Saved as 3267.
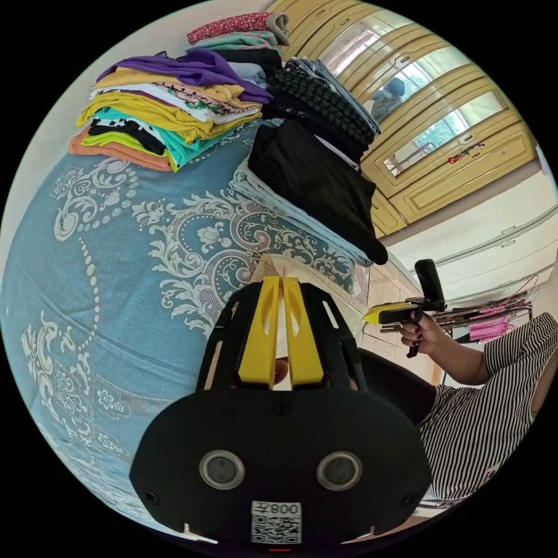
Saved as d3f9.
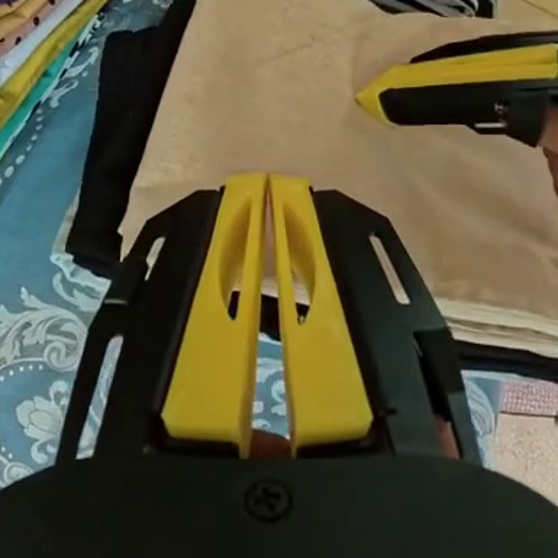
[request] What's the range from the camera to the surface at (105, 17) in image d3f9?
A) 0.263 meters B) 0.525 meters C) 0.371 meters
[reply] C
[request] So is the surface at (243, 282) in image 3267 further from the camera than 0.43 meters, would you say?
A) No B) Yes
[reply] A
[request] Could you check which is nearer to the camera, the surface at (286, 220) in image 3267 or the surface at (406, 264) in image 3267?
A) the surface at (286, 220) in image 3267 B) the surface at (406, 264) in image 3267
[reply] A
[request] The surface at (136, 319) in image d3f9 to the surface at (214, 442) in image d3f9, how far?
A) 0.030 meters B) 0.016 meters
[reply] A
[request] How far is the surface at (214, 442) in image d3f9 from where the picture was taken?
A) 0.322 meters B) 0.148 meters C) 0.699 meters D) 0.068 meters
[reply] D
